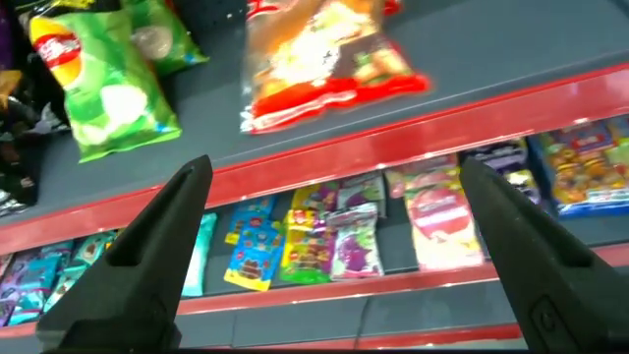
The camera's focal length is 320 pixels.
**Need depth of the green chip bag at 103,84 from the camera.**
I'd estimate 36.1 cm.

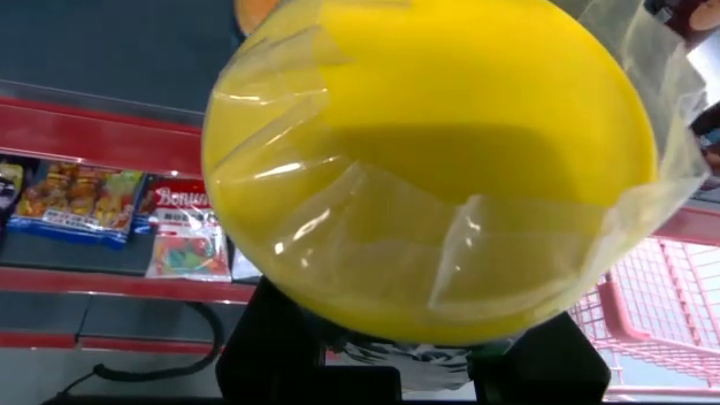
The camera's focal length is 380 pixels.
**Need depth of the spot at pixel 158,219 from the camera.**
I'd estimate 60.0 cm.

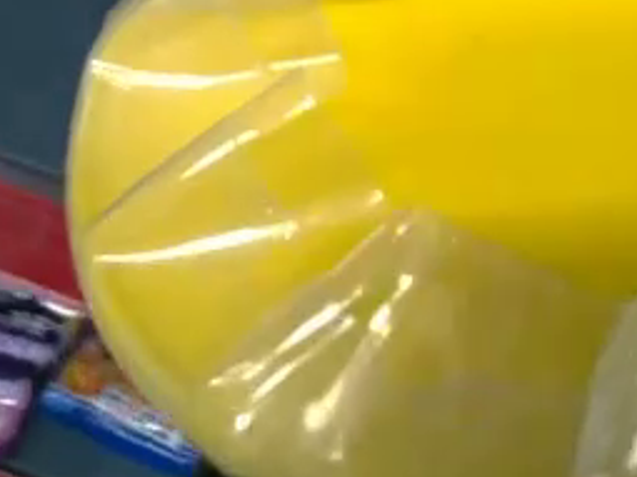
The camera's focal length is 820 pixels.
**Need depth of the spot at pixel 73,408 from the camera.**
I'd estimate 66.7 cm.

